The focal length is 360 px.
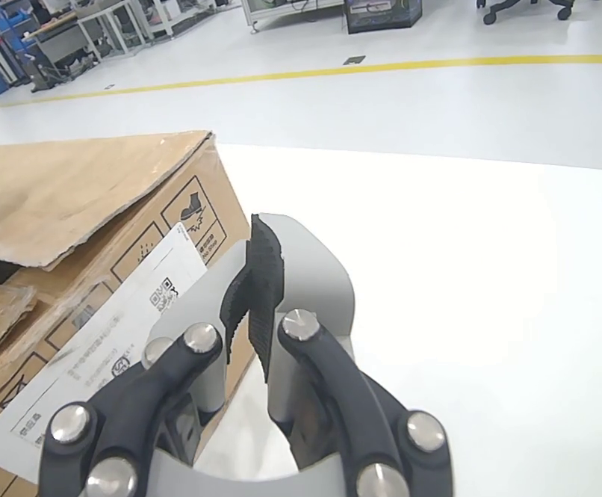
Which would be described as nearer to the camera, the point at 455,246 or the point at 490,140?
the point at 455,246

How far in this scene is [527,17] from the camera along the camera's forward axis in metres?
2.156

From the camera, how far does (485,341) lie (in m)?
0.252

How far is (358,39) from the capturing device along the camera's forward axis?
2535 mm

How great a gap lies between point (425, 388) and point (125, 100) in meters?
3.451

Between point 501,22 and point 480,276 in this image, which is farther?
point 501,22

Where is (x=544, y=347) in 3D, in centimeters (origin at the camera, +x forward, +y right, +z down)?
(24.1, 15.3, 6.4)

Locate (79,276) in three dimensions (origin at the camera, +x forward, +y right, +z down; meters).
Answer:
(0.148, -0.100, 0.014)

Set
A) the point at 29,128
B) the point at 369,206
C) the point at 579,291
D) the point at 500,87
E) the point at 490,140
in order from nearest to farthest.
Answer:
the point at 579,291
the point at 369,206
the point at 490,140
the point at 500,87
the point at 29,128

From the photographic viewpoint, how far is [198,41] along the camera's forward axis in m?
3.753

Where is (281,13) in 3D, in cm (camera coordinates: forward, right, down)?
(312.9, -18.4, -208.2)

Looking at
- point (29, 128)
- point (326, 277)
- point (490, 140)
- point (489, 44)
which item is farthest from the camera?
point (29, 128)

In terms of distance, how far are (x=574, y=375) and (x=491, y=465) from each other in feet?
0.253

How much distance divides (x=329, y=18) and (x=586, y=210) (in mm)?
3377

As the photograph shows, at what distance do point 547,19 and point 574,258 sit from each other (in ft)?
8.325

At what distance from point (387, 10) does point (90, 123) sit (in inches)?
96.47

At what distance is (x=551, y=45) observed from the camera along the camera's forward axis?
1861 mm

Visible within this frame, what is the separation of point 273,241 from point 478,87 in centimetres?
195.7

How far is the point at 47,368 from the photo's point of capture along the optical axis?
13.8 cm

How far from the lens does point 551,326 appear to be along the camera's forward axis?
24.9 centimetres

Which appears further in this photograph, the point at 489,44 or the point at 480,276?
the point at 489,44

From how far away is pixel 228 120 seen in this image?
2.113m

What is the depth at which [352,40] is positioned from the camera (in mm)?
2554
